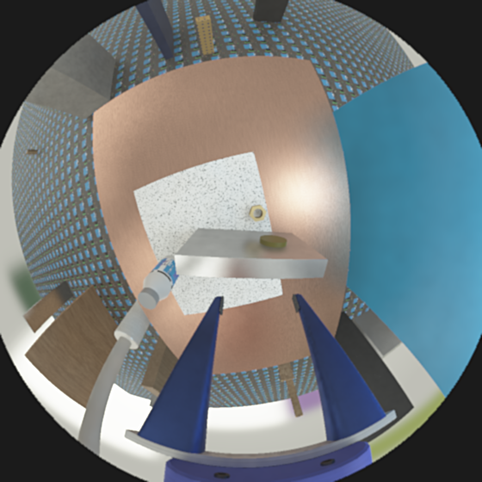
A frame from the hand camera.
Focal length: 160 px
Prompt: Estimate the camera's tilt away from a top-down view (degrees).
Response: About 18°

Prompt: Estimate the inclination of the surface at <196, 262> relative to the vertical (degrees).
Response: About 90°

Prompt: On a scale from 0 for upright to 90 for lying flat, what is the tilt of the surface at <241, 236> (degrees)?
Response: About 0°

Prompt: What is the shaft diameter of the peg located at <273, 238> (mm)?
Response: About 38 mm

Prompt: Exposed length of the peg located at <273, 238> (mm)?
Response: About 6 mm

